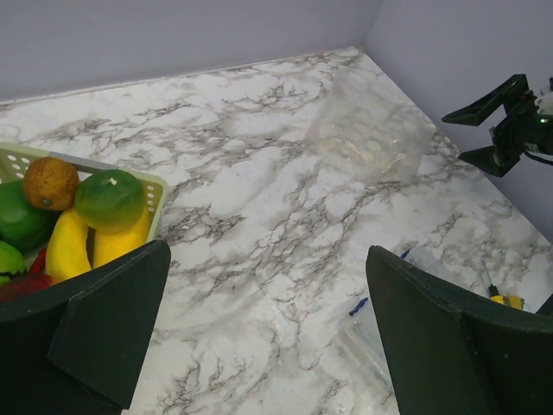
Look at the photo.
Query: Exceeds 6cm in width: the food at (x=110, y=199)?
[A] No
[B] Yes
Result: B
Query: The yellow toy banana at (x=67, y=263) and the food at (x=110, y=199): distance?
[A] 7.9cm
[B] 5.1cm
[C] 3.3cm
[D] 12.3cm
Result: A
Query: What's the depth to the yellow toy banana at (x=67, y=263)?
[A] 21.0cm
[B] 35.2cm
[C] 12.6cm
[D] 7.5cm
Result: B
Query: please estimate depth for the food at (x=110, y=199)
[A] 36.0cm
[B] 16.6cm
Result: A
